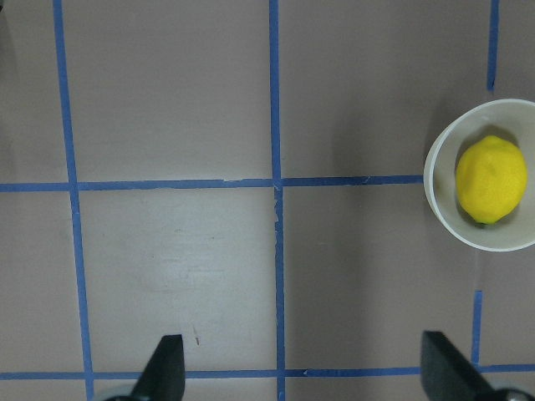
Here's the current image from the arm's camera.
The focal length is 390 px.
How far forward, along the gripper's axis, is the bowl located at (x=507, y=119) from the tips of the jaws in cm? A rough figure will do.
around 27 cm

How big is the sideways gap from the hand to the bowl located at (x=507, y=119), and which way in cm? A rough figure will do.
right 24 cm

How far is the bowl located at (x=507, y=119) from the tool's pointing line, up or down, in the wrist camera image in cm? A rough figure will do.
up 12 cm

